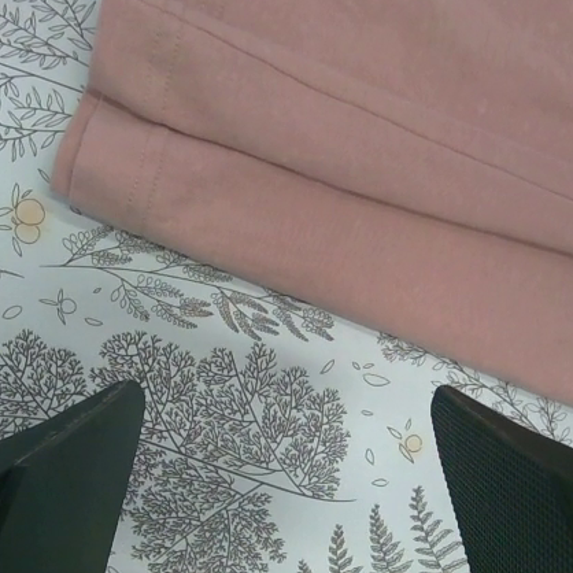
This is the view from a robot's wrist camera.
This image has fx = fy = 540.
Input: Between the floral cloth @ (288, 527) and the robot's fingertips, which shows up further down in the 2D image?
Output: the floral cloth @ (288, 527)
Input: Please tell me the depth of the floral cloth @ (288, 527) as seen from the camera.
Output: 21.9 centimetres
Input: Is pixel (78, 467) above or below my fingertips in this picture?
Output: below
